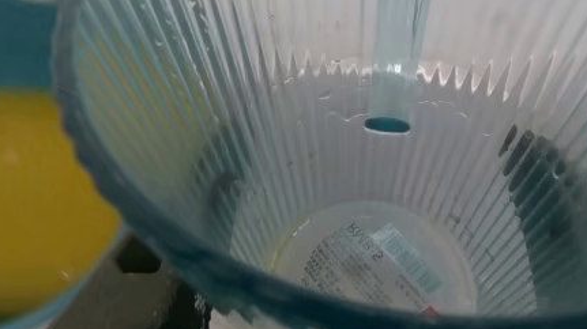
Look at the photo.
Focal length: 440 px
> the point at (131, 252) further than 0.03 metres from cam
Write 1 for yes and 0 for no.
1
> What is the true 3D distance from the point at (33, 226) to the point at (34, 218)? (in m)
About 0.006 metres.
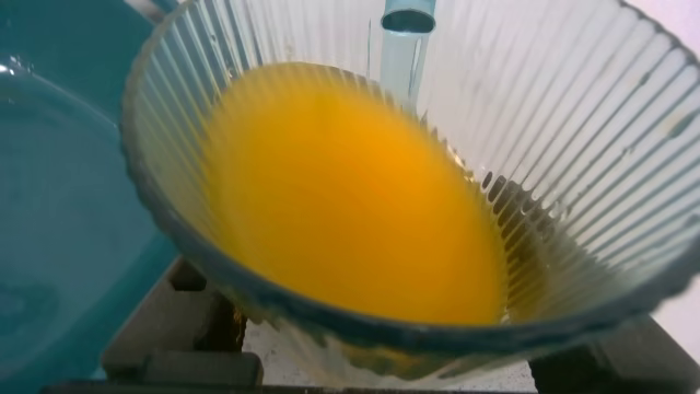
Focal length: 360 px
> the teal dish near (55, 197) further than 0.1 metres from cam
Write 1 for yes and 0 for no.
1
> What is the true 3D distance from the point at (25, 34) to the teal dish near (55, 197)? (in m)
About 0.090 metres.
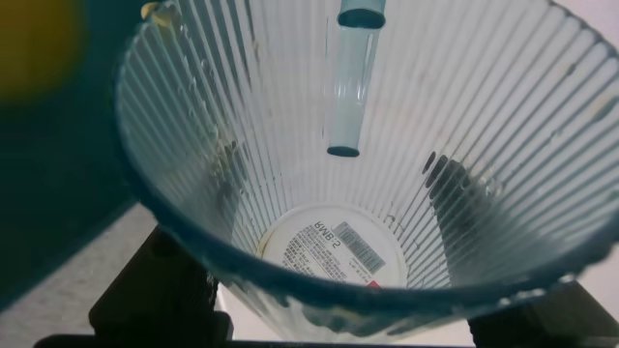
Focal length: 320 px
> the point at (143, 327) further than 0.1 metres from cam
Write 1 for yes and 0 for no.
0
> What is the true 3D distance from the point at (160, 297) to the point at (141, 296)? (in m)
About 0.004 metres.
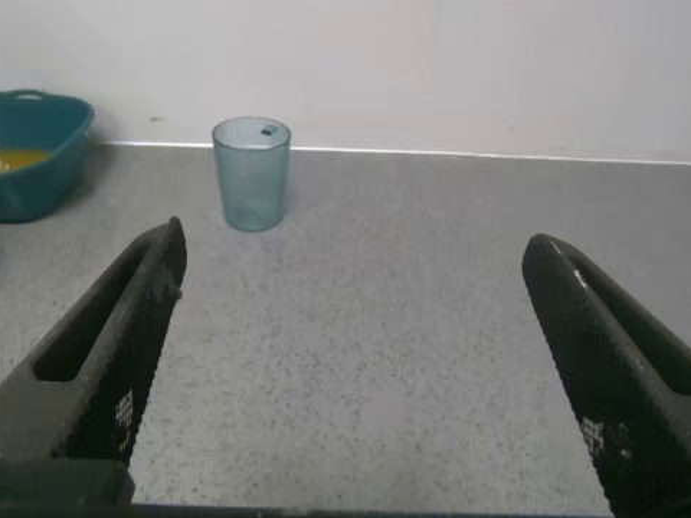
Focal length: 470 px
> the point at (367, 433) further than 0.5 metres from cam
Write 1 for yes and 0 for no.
0
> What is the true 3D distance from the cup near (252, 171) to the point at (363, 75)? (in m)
About 0.266 metres.
